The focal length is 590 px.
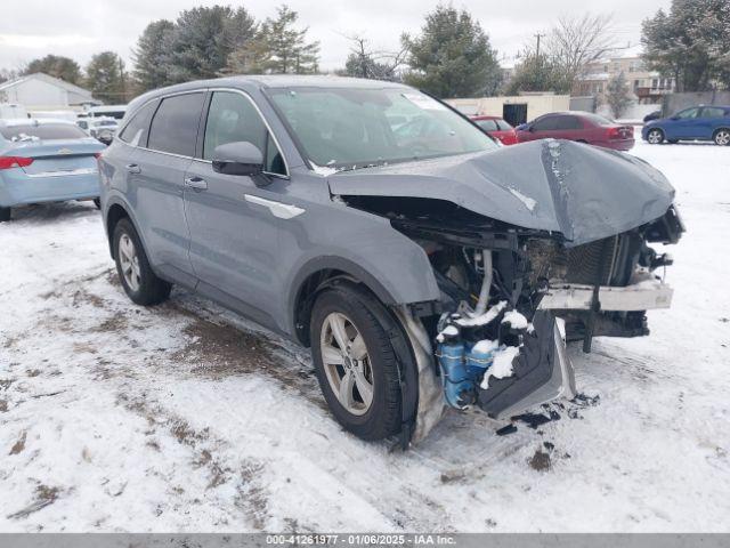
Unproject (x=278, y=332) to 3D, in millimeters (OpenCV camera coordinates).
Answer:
(-538, 367, 3705)

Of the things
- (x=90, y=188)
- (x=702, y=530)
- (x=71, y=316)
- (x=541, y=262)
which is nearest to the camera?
(x=702, y=530)

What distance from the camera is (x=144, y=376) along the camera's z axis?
13.3 feet

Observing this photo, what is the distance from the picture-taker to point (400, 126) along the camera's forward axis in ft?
13.2

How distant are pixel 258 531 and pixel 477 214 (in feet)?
5.70

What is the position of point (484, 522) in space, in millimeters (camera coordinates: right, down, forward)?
(523, 1089, 2605)

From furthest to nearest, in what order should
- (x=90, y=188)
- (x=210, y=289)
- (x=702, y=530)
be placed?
1. (x=90, y=188)
2. (x=210, y=289)
3. (x=702, y=530)

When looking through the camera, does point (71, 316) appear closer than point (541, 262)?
No

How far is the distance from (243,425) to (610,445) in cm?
201

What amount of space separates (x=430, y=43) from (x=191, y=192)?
33933 mm

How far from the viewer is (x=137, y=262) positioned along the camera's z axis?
5328mm

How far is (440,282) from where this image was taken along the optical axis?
2893 mm

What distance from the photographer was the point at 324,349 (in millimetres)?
3312

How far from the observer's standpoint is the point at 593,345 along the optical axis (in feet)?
14.4

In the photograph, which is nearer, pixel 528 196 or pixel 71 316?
pixel 528 196

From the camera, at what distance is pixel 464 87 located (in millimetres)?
35656

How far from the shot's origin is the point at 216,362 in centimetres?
425

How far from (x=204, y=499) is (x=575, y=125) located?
17.4m

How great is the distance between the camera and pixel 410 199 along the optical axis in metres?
2.95

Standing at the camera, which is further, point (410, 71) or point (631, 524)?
point (410, 71)

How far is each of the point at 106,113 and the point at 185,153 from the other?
40187mm

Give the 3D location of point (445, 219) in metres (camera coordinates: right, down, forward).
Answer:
(0.39, -0.27, 2.91)

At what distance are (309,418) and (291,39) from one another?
34658 millimetres
